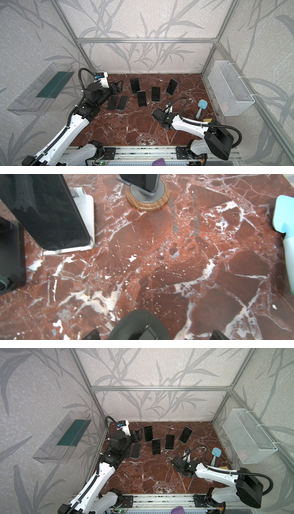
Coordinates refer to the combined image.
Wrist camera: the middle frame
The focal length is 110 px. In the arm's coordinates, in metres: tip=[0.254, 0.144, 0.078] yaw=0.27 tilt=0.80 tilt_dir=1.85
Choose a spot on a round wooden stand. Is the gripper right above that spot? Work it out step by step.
Round wooden stand: at (147, 198)
Where the gripper would land: (153, 325)
Offset right in the image ≈ -0.011 m
Offset up in the image ≈ 0.216 m
Image right, in the arm's axes = (cos(yaw), sin(yaw)) = (cos(0.27), sin(0.27)) = (0.964, 0.267)
Image up, in the arm's axes = (-sin(yaw), cos(yaw)) = (-0.267, 0.964)
Move = offset right × image right + offset up × image up = -0.011 × (0.964, 0.267) + 0.216 × (-0.267, 0.964) = (-0.068, 0.205) m
New position = tip + move = (0.254, 0.144) + (-0.068, 0.205) = (0.186, 0.349) m
Length of the move = √((-0.068)² + 0.205²) = 0.216 m
Lined up (within 0.02 m)? 0.216 ≥ 0.02, so no
